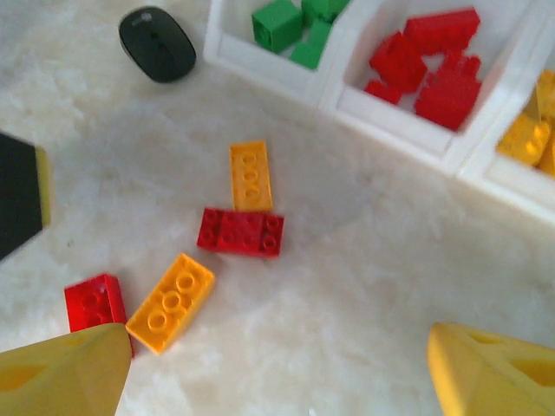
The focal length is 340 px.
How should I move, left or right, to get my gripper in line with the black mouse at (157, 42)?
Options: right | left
left

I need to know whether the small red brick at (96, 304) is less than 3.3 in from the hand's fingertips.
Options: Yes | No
No

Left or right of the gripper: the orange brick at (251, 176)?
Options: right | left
left

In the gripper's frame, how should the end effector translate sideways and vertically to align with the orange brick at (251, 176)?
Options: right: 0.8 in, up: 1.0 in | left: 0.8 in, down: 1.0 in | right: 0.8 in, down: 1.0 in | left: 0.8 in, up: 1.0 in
left: 0.8 in, down: 1.0 in

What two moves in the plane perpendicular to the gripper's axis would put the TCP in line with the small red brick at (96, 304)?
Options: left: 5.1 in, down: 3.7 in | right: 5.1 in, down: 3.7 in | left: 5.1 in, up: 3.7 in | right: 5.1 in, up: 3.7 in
left: 5.1 in, down: 3.7 in

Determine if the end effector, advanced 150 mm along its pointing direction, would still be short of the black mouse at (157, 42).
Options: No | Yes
Yes

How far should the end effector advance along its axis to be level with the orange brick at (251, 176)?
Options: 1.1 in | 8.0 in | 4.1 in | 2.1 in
8.0 in

